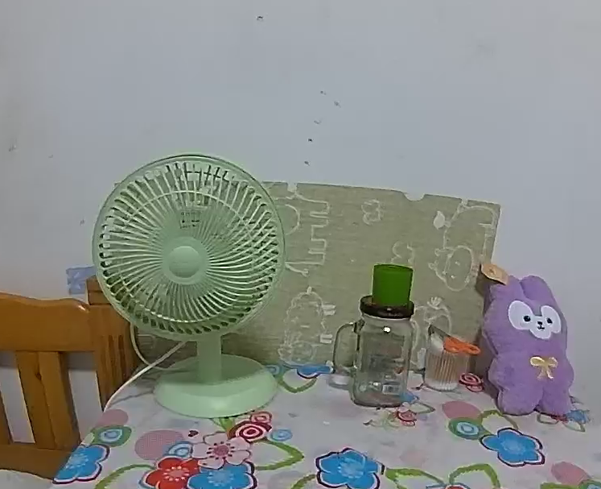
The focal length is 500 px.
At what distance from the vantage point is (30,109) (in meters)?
0.712

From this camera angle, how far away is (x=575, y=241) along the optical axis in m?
0.734

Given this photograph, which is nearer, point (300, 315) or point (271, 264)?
point (271, 264)

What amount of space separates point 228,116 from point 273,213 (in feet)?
0.825

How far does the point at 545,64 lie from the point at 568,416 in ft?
1.807

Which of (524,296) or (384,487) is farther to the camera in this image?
(524,296)

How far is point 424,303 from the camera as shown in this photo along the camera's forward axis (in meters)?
0.756

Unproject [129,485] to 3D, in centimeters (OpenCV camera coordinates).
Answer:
(-18.0, 23.3, 43.9)

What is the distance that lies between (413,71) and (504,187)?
0.737 ft

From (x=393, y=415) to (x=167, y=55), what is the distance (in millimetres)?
616

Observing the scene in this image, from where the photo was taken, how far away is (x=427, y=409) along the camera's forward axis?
0.629 m

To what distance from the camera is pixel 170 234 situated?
51.0 centimetres

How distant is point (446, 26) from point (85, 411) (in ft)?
2.825

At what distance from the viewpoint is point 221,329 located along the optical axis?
1.869 ft

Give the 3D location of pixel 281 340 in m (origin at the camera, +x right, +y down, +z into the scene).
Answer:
(-0.029, 0.150, 0.768)

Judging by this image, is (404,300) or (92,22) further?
(92,22)

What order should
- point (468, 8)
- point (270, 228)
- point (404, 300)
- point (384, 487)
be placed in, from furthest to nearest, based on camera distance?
point (468, 8), point (404, 300), point (270, 228), point (384, 487)

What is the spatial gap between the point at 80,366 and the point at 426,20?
2.549ft

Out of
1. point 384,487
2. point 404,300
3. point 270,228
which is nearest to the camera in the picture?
point 384,487

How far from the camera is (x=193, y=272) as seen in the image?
1.694ft

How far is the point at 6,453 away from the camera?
2.539ft

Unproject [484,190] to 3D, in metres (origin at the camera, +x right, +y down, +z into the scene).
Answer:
(0.277, -0.094, 0.728)

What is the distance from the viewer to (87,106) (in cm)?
71.3
